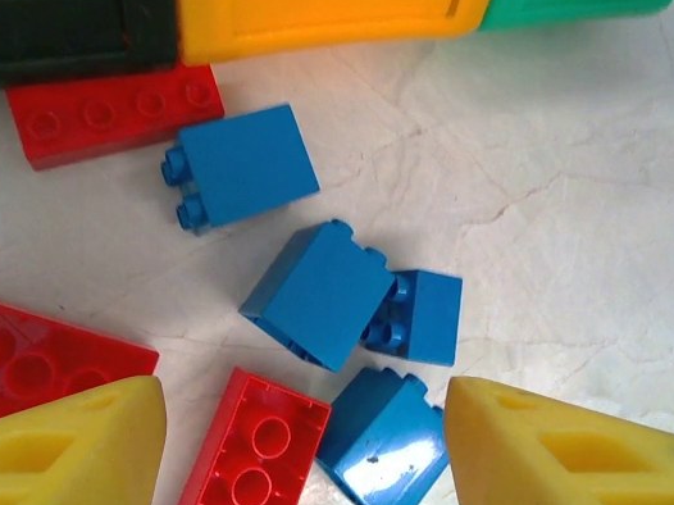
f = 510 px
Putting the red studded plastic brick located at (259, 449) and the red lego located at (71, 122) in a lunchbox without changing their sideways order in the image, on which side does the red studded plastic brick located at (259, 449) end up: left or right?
right
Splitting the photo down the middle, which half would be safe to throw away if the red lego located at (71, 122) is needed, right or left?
right
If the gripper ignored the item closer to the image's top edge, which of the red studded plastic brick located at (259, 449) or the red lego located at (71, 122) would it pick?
the red studded plastic brick
